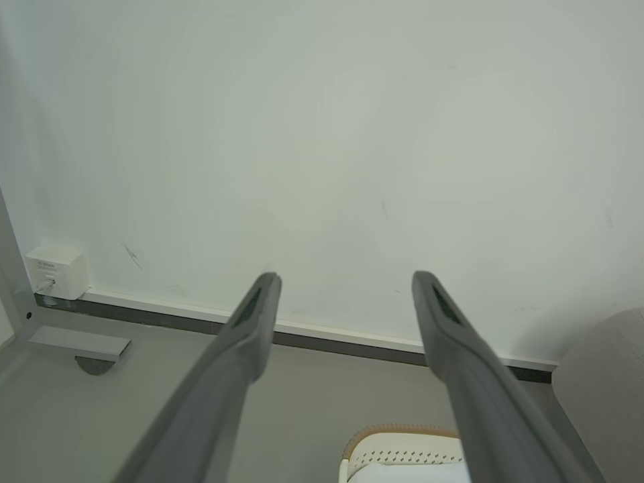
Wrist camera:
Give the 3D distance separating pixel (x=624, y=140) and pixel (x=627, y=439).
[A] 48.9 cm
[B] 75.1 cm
A
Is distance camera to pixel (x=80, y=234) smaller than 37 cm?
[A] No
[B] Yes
A
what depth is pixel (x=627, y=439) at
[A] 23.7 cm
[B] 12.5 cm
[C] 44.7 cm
C
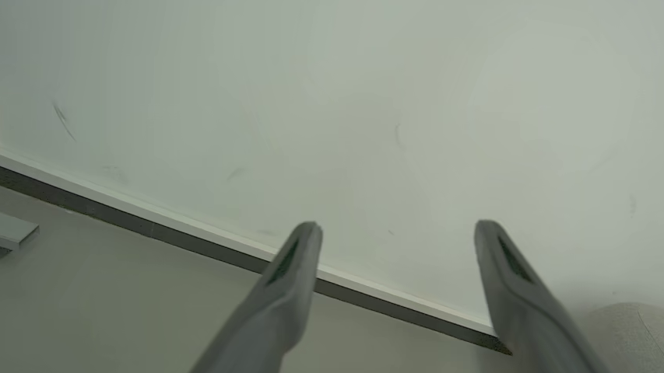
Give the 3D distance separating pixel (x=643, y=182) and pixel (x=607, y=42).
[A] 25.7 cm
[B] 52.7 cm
A
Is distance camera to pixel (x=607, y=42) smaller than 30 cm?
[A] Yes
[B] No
B
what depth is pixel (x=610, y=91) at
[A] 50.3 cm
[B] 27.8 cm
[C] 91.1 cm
A
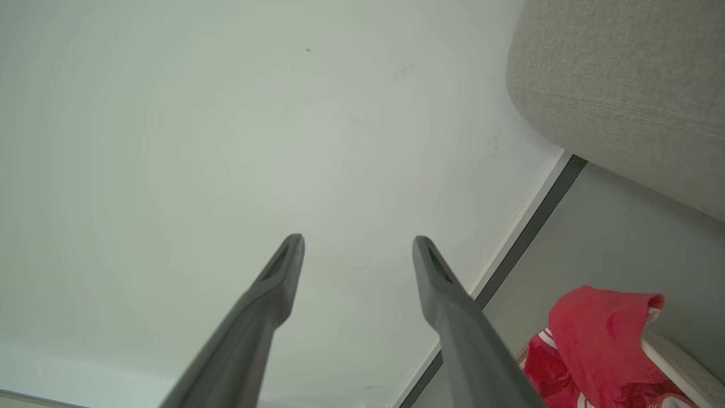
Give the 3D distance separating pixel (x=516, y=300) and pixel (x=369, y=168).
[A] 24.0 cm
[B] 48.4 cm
B
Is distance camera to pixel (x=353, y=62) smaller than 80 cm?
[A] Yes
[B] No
A
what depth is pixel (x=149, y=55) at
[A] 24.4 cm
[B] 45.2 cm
B
